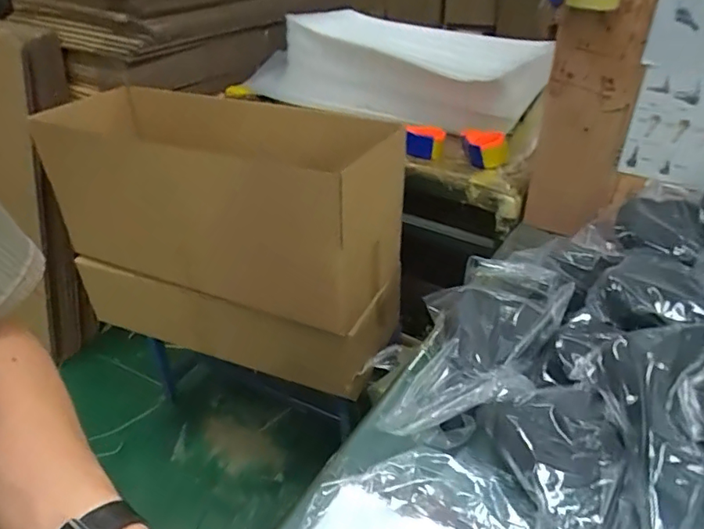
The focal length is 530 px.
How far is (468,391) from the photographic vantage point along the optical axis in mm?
686

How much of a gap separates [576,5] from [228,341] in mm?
1001

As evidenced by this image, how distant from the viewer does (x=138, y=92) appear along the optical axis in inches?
52.49

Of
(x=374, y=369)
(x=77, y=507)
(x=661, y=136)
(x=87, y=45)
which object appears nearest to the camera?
(x=77, y=507)

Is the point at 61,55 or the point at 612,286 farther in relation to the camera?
the point at 61,55

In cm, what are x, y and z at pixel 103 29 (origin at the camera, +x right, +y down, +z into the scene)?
(-68.0, -64.4, 144.6)

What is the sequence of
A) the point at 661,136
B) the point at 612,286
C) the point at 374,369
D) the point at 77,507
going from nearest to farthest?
the point at 77,507
the point at 612,286
the point at 661,136
the point at 374,369

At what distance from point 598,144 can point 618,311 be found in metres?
0.387

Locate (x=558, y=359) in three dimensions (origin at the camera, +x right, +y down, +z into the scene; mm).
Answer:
(303, 139, 773)

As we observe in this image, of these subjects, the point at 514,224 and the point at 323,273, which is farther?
the point at 514,224

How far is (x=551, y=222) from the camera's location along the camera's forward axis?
127.6 centimetres

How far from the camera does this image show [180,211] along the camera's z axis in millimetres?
1260

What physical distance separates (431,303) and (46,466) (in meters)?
0.715

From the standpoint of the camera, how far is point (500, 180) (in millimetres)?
1155

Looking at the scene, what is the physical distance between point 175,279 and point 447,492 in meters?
0.848

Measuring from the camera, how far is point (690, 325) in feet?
2.269

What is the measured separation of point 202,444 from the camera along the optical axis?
1.585 metres

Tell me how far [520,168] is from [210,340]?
2.742 ft

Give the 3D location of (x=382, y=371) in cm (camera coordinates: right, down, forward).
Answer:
(6.9, 24.0, 118.7)

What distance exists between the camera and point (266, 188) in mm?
1130

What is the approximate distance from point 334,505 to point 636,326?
0.473 metres

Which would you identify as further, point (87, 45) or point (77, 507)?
point (87, 45)

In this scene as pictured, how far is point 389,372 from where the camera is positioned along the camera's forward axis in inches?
46.12
